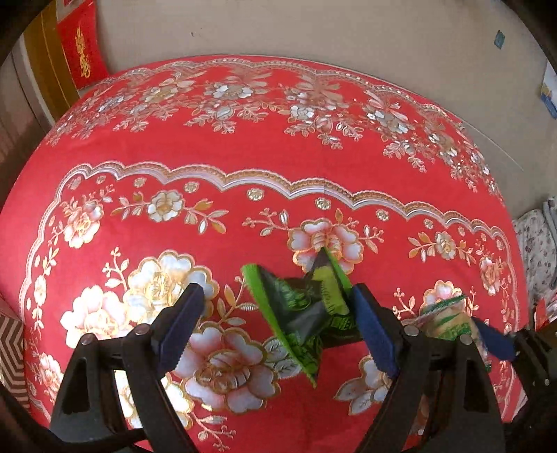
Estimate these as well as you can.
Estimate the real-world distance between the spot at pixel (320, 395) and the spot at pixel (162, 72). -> Approximately 46.0 cm.
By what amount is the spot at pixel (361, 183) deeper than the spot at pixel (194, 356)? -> The spot at pixel (361, 183) is 6.6 cm farther back.
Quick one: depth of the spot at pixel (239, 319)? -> Roughly 11.4 cm.
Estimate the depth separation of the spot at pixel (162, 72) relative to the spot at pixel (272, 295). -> The spot at pixel (162, 72) sits 15.8 cm further back.
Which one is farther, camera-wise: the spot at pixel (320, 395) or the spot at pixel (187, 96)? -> The spot at pixel (187, 96) lies farther out.
